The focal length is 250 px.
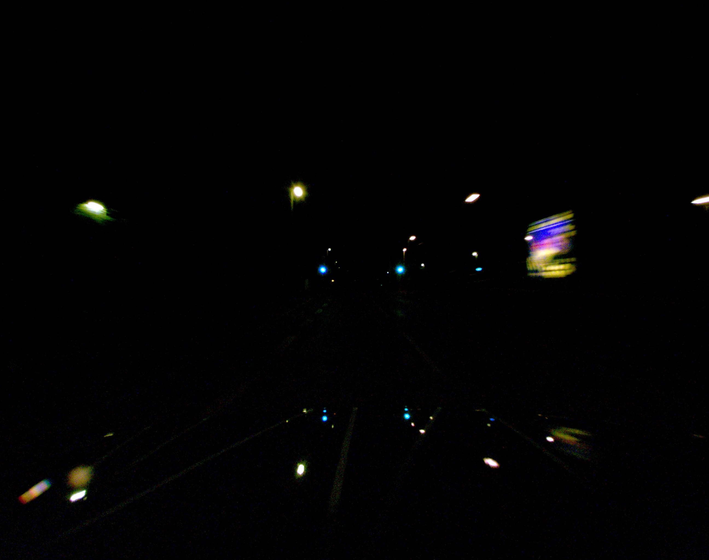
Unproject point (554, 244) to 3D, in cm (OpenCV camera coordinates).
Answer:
(485, -93, 609)

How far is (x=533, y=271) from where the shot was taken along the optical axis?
6842mm

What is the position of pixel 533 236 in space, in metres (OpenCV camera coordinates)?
(4.86, -1.27, 6.83)

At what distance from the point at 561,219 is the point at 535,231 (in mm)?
843

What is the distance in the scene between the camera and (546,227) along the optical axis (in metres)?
6.32

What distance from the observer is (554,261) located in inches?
240

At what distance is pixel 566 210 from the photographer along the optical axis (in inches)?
224

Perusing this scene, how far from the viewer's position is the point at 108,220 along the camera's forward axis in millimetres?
17056

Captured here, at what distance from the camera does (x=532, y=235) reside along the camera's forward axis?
6.78 metres

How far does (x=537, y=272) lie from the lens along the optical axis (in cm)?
667

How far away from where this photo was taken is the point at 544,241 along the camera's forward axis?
6441 millimetres

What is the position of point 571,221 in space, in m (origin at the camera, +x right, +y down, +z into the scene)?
(4.82, -1.36, 5.56)

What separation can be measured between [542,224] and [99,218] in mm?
24135

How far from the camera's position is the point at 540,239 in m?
6.51

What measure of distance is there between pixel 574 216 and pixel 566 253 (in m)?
0.82
